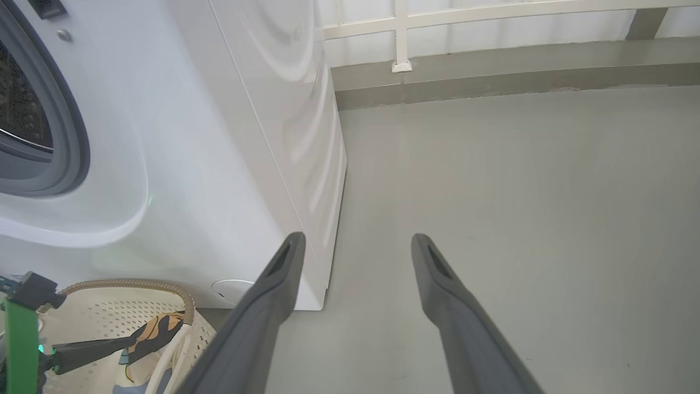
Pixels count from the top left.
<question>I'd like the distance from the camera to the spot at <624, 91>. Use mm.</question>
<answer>722 mm.</answer>
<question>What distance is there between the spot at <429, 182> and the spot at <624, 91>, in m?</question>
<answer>0.68 m.</answer>
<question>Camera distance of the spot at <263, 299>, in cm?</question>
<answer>7 cm.</answer>
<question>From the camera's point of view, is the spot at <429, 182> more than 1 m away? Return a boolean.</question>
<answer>False</answer>
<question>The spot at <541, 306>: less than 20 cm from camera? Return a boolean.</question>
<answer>False</answer>
